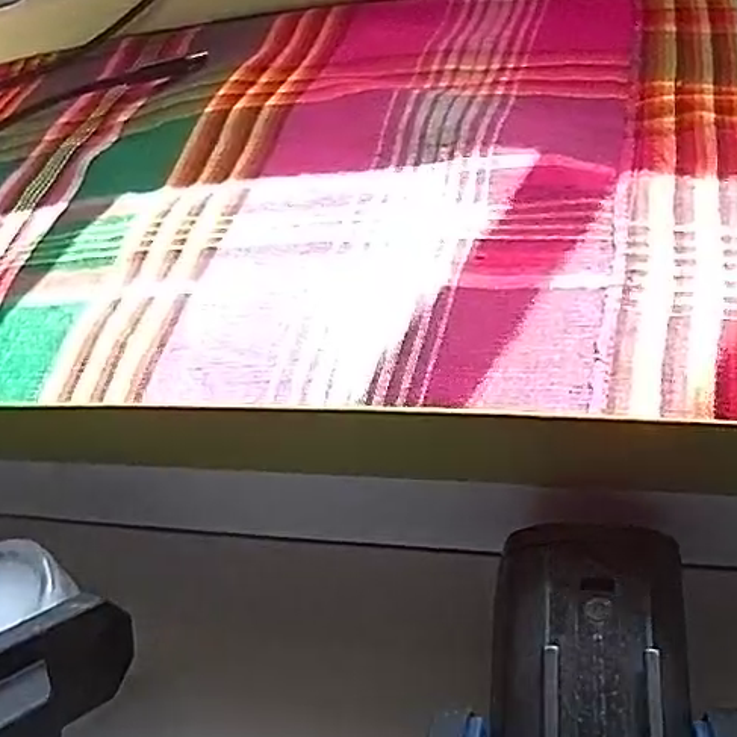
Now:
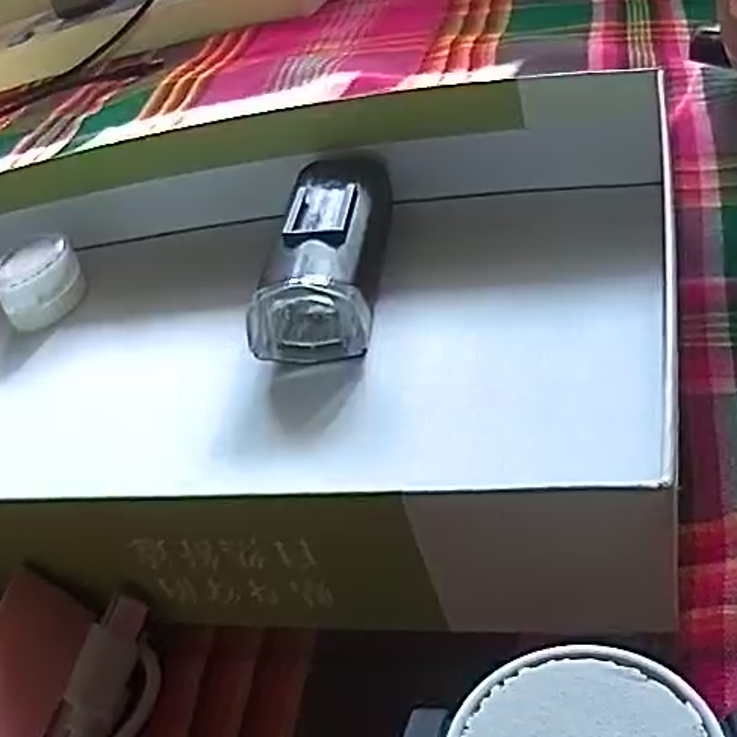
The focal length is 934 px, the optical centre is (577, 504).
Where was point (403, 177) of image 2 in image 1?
[706, 541]
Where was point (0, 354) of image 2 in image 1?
out of view
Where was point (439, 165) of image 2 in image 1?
out of view
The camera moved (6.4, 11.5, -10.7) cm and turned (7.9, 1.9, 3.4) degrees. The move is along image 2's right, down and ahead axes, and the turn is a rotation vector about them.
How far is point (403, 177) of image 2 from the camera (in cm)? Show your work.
Same point in image 1: (706, 541)
Lens distortion: too large to triangulate
Depth ~ 24.6 cm
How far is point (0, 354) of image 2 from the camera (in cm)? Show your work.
Same point in image 1: out of view, so can't triangulate
Depth ~ 23.3 cm
